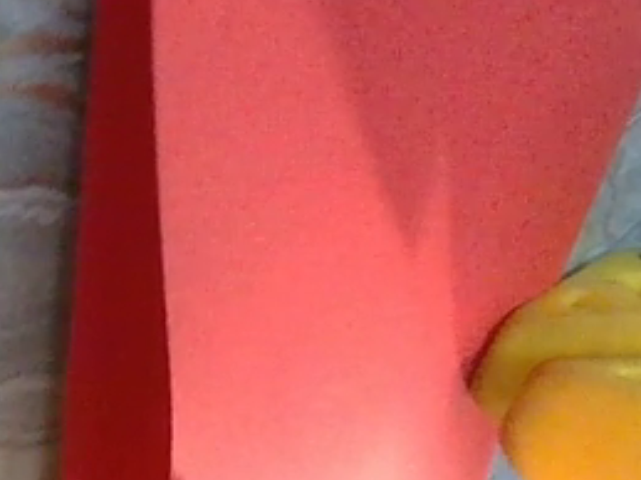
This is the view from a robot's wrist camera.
Seen from the camera, the surface at (540, 90) lies at a depth of 12.2 cm.
Seen from the camera, the surface at (11, 441) lies at a depth of 7.5 cm.
Seen from the camera, the surface at (605, 335) lies at a depth of 14.4 cm.
Seen from the camera, the surface at (468, 162) lies at a depth of 11.5 cm.
